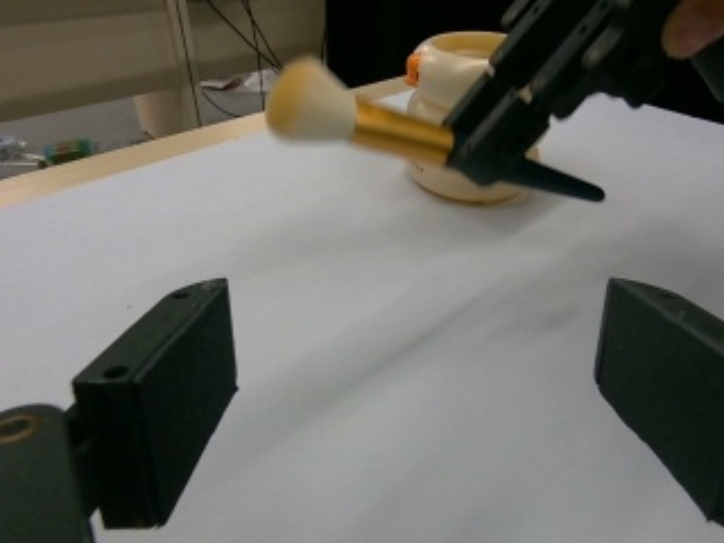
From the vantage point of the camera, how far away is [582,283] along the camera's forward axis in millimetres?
300

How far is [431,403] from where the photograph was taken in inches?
8.89

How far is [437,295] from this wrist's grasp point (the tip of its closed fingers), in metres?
0.178

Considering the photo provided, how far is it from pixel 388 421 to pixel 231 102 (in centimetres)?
185.8

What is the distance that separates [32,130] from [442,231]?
7.639 feet

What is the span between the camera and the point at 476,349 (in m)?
0.253

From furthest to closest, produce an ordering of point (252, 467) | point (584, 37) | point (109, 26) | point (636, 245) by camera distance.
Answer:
point (109, 26)
point (636, 245)
point (252, 467)
point (584, 37)

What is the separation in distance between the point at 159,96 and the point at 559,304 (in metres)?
1.795

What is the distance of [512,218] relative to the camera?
36.0 cm

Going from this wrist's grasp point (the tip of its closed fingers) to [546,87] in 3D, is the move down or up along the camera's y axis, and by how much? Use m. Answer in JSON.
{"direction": "up", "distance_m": 0.078}

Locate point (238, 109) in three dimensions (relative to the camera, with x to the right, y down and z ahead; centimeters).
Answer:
(-46.8, -61.8, 188.9)

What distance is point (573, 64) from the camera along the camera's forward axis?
179mm

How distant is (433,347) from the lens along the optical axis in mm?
254

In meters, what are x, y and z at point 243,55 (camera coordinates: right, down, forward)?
(-0.419, -0.766, 1.751)

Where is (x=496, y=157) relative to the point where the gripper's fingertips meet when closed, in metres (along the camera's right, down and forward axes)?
(0.044, -0.056, 0.093)

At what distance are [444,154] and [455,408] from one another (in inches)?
4.52

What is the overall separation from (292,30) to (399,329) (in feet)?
5.906

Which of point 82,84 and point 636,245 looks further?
point 82,84

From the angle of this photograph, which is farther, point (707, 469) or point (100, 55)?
point (100, 55)

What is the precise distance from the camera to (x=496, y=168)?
0.208 m

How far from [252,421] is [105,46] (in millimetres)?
1670

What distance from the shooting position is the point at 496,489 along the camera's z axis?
0.632 feet

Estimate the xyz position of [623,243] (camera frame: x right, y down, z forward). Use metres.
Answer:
(0.183, -0.020, 0.337)

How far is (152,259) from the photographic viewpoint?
1.012ft

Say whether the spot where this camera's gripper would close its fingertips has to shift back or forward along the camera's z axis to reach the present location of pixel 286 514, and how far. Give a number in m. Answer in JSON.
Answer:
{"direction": "forward", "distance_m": 0.071}

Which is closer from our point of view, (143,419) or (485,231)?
(143,419)

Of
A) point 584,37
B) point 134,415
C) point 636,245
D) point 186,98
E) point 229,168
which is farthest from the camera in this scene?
point 186,98
